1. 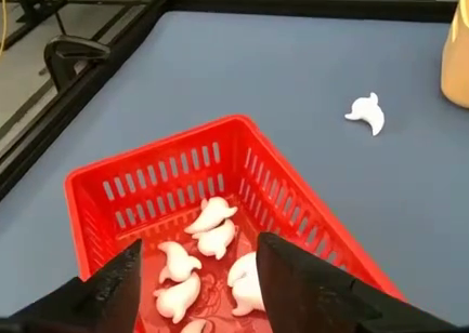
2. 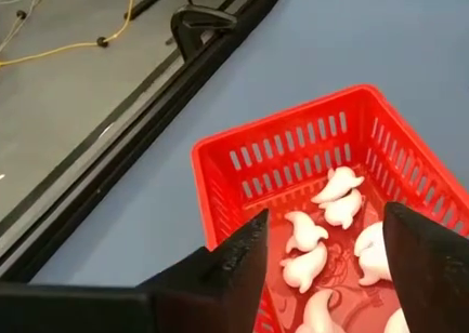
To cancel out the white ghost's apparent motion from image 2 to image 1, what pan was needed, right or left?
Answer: left
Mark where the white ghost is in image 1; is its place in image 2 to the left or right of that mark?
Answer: right
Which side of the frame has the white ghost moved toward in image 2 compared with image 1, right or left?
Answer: right
